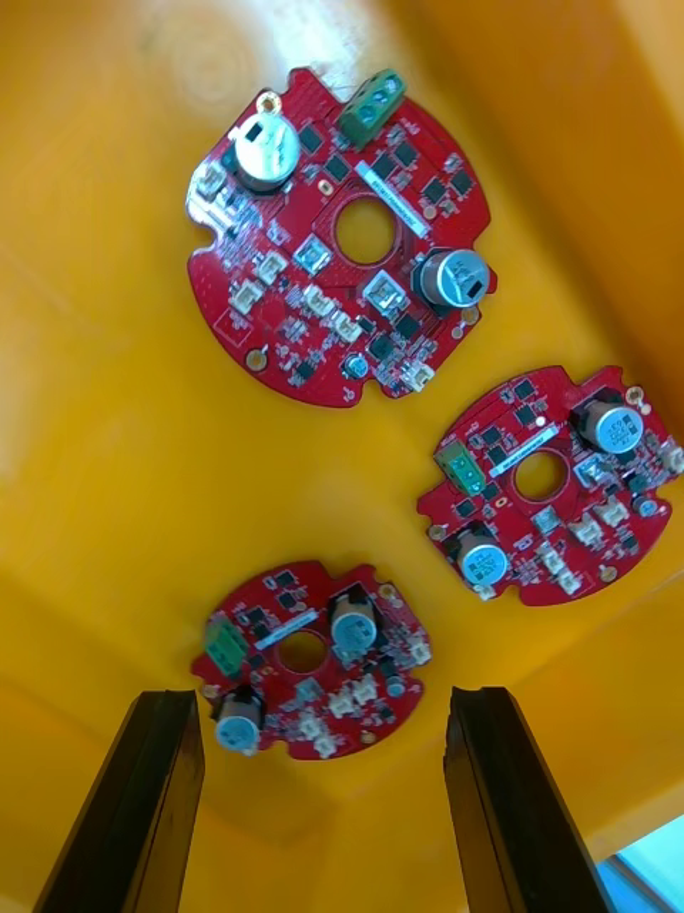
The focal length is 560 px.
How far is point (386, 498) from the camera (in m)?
0.207
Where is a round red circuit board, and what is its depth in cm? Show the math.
Location: (374, 695)
Edges: (213, 706), (413, 616)
Size in the image = √((413 - 213)² + (706 - 616)²) = 219 px
True size ≈ 8.8 cm
Depth = focal length × true size / size in the image = 560 × 8.8 / 219 = 22.5 cm
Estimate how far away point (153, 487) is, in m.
0.197
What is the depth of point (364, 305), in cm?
17.0
